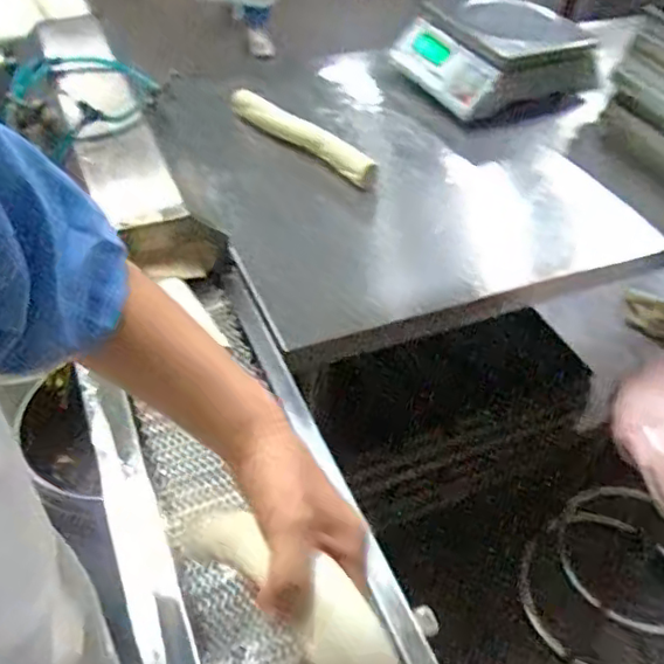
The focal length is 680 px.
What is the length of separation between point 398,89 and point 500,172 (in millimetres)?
330

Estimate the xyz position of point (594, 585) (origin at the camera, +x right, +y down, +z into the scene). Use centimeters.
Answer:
(50.9, 49.1, 131.2)

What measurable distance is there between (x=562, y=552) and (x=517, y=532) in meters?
0.103

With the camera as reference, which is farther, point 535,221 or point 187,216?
point 535,221

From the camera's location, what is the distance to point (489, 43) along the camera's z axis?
50.33 inches

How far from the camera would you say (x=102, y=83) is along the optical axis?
3.482 feet

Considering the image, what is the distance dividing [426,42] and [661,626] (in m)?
1.209

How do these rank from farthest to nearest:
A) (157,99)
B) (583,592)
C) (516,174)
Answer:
1. (583,592)
2. (516,174)
3. (157,99)

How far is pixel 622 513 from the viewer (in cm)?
133.2

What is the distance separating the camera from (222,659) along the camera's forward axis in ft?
1.909

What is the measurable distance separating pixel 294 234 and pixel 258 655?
667mm

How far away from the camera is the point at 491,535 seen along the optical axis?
4.712 ft

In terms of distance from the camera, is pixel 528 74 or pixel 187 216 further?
pixel 528 74

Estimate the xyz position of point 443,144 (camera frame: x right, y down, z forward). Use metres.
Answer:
(0.208, -0.349, 1.259)

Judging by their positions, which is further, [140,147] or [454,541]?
[454,541]

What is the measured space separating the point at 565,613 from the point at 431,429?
455 mm

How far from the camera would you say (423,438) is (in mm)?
1287

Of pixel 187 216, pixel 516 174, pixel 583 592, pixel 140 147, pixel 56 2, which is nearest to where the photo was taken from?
pixel 187 216

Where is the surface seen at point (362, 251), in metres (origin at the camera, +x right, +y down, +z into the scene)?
(0.048, -0.125, 1.055)

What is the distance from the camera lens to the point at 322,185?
1100mm

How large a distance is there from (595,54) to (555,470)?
2.659 ft

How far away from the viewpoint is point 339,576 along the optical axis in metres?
0.385

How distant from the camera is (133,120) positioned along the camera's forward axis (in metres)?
1.000
